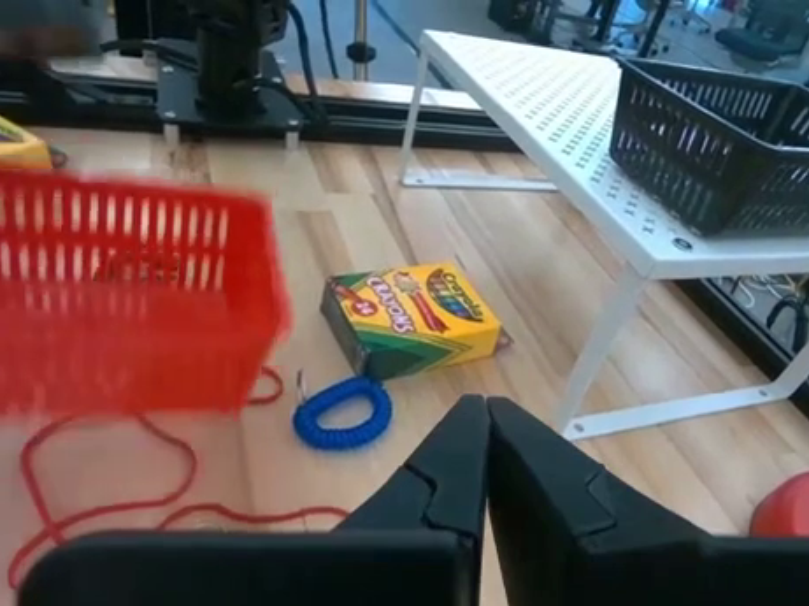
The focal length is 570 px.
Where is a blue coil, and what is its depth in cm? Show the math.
Pixel: (322, 438)
Edge pixels: (301, 438), (387, 395)
Span in pixels = √((387 − 301)² + (438 − 395)²) = 96 px
Physical span ≈ 5.4 cm
Depth = focal length × physical span ÷ span in pixels = 570 × 5.4 ÷ 96 = 32.1 cm
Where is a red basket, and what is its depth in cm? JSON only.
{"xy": [71, 290], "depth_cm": 28.3}
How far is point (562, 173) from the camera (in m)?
0.311
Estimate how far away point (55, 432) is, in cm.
27.3
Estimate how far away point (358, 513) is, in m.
0.063
